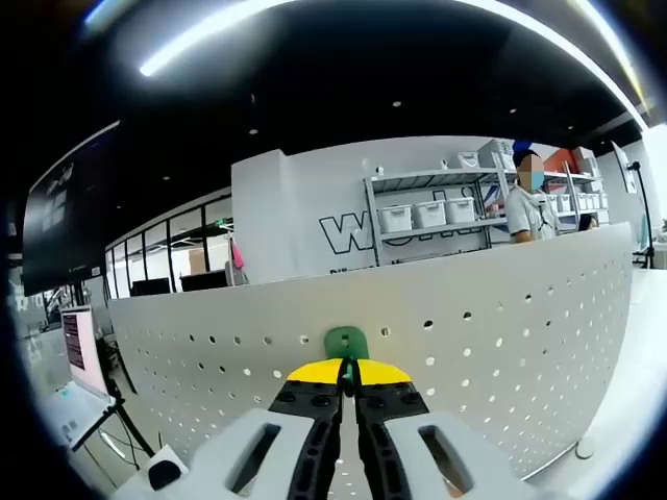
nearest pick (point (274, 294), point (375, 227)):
Point (274, 294).
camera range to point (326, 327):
0.4 ft.
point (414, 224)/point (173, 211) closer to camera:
Point (414, 224).
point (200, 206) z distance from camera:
11.1 ft.
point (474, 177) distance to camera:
7.3 ft.
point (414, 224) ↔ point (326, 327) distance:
7.0 ft.
